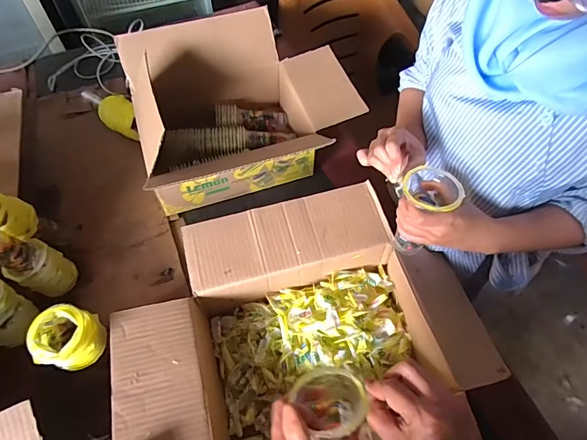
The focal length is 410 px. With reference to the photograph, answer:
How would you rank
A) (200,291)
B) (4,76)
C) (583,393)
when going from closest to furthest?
1. (200,291)
2. (4,76)
3. (583,393)

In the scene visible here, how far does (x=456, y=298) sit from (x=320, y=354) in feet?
0.785

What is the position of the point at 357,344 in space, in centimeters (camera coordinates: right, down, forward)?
(10.1, 19.5, 64.8)

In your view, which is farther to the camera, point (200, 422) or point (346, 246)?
point (346, 246)

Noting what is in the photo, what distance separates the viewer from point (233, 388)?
0.661 m

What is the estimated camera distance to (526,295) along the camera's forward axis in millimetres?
1405

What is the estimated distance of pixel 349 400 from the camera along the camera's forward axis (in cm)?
41.8

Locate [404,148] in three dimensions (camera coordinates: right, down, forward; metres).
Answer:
(0.147, -0.095, 0.549)

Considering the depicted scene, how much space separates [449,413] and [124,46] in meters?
0.860

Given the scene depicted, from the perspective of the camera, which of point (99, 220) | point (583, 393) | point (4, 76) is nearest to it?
point (99, 220)

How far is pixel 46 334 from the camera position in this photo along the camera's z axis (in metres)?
0.570

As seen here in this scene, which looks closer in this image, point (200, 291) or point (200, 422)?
point (200, 422)

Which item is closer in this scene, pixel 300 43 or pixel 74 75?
pixel 74 75

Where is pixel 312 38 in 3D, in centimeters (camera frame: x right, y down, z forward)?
(6.5, -63.2, 145.2)

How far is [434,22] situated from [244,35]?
0.443 meters

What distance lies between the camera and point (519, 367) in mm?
1370

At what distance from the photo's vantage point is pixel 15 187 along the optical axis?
0.779 m

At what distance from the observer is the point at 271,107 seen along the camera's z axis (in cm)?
102.6

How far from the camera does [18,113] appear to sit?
875 millimetres

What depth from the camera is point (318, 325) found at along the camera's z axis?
65.4cm

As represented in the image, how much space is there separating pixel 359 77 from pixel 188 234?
1.234 m

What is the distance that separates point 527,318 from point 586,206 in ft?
3.271

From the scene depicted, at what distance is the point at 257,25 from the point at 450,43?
1.571 feet
